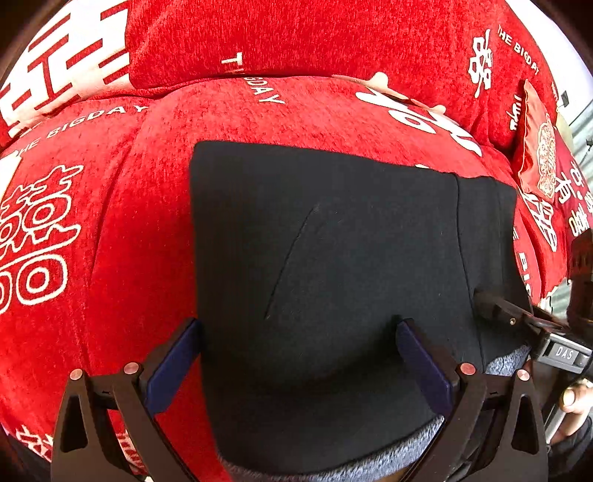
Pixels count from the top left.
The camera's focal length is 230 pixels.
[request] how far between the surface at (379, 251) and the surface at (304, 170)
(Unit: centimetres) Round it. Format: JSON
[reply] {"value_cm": 6}
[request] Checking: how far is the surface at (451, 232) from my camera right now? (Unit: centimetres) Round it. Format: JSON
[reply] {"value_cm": 14}
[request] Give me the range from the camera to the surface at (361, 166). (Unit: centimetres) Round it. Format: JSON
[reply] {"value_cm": 14}
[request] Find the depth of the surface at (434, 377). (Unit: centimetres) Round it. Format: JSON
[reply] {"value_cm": 7}
